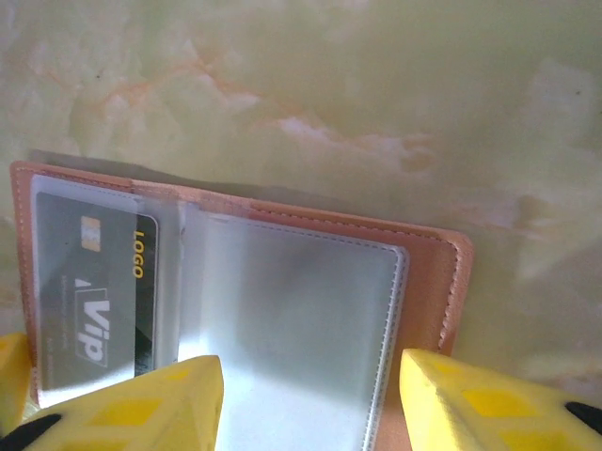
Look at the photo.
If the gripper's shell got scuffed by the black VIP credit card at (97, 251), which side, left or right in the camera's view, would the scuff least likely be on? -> right
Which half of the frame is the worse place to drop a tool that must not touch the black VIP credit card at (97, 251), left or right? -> left
